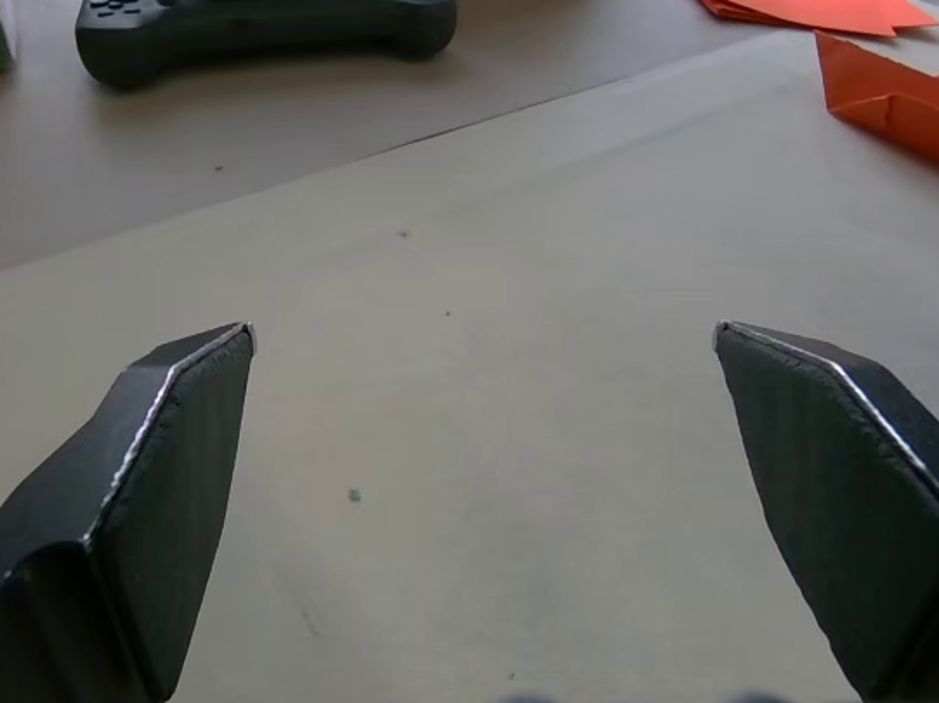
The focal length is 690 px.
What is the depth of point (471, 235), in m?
0.262
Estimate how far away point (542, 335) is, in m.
0.218
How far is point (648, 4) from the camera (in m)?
0.509
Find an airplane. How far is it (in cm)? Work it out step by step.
Location: (901, 106)
Opposite edges: (888, 140), (919, 70)
Span in the image = √((919 − 888)² + (140 − 70)²) = 77 px
Physical span ≈ 3.6 cm
Distance = focal length × physical span / span in the image = 690 × 3.6 / 77 = 32.3 cm
